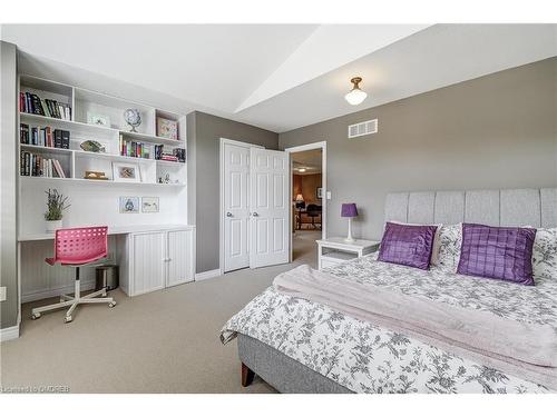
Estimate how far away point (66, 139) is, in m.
2.62
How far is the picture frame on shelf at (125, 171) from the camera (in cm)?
319.5
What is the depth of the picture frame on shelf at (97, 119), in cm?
290.6
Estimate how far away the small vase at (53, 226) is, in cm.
267.6
